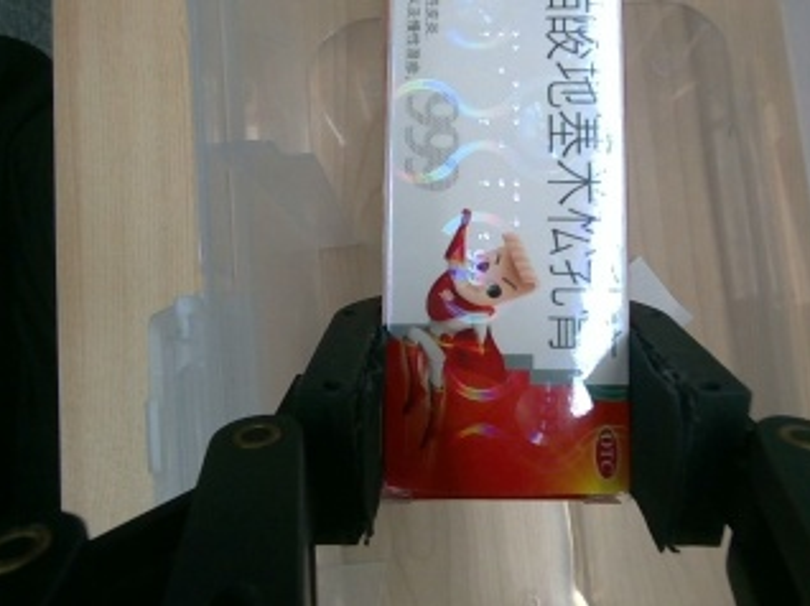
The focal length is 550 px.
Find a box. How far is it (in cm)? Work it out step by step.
Pixel: (505, 253)
Opposite edges: (385, 249), (625, 249)
Size in the image = 625 − 385 = 240 px
Actual size ≈ 4.0 cm
Depth = focal length × actual size / size in the image = 550 × 4.0 / 240 = 9.2 cm
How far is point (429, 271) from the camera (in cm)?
9.2
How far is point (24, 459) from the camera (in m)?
0.261
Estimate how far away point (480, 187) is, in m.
0.093
